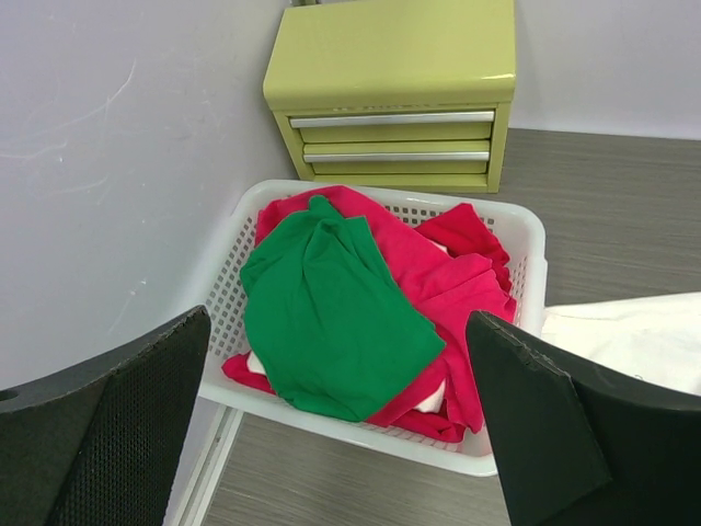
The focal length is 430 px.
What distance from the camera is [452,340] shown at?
1.301 ft

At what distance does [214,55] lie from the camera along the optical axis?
432 millimetres

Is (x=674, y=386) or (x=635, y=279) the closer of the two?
(x=674, y=386)

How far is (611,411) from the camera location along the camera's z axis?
7.1 cm

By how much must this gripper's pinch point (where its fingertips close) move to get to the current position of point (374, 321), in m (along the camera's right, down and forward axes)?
(0.024, 0.034, 0.249)

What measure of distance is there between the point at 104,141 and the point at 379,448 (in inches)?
12.91

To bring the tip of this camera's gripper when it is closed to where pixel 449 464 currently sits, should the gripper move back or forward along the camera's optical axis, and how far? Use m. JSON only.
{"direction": "forward", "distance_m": 0.183}

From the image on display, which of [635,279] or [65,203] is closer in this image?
[65,203]

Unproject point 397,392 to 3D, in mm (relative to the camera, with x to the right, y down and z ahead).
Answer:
(42, 117, 394)

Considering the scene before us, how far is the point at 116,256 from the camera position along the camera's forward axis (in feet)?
1.195

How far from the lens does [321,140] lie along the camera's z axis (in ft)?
1.820

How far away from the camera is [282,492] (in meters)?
0.441

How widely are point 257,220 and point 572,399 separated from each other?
47.7cm

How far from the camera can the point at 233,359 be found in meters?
0.484

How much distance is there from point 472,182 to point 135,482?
0.545 meters

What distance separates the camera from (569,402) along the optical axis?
85 mm

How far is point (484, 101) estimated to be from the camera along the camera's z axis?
45.3 cm

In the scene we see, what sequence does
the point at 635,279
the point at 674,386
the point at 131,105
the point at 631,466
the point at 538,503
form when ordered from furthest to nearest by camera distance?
1. the point at 635,279
2. the point at 674,386
3. the point at 131,105
4. the point at 538,503
5. the point at 631,466

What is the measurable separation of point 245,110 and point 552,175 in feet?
1.335

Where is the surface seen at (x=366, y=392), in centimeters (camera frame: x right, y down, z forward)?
(1.4, 11.6, 39.3)

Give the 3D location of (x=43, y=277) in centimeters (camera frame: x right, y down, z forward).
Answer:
(-22.2, 0.9, 30.7)

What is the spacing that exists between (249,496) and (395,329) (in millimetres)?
242

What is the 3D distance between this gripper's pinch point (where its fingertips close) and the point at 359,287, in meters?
0.263

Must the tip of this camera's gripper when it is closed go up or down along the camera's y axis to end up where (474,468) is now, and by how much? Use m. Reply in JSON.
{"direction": "down", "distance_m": 0.137}

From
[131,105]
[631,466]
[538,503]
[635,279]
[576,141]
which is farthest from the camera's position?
[576,141]

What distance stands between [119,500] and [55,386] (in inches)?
1.13

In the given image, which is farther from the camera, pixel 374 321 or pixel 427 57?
pixel 427 57
